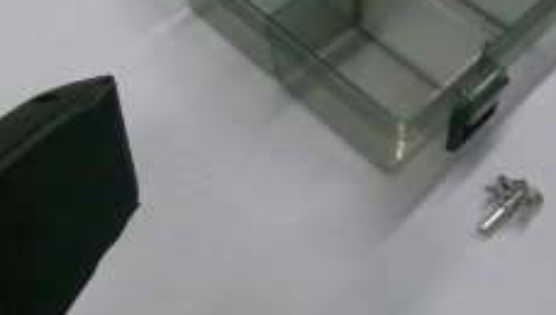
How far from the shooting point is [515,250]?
0.178 meters

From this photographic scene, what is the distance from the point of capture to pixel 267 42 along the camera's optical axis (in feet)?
0.665

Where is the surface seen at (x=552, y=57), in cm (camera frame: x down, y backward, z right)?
(-4.4, -21.8, 12.1)

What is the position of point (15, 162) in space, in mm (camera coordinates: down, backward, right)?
(1, -69, -31)

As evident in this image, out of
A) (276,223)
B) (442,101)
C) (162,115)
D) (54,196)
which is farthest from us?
(162,115)

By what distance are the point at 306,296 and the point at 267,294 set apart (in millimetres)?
13

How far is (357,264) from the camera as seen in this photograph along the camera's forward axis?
182 millimetres

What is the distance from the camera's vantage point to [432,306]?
0.172m

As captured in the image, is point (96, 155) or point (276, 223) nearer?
point (96, 155)

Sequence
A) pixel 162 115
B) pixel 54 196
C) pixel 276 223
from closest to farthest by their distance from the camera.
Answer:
pixel 54 196, pixel 276 223, pixel 162 115

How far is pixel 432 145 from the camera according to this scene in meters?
0.202

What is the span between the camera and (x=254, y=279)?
0.602 ft

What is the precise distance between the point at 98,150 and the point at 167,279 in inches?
4.37

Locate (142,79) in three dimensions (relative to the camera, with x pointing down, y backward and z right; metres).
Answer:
(-0.033, -0.231, -0.055)

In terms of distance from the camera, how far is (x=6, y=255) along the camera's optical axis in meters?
0.068

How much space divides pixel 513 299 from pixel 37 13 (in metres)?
0.234

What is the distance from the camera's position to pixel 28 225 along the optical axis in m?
0.071

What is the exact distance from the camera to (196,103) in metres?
0.222

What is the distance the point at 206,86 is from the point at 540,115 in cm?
13.9

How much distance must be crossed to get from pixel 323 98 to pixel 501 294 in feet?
0.307

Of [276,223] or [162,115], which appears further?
[162,115]
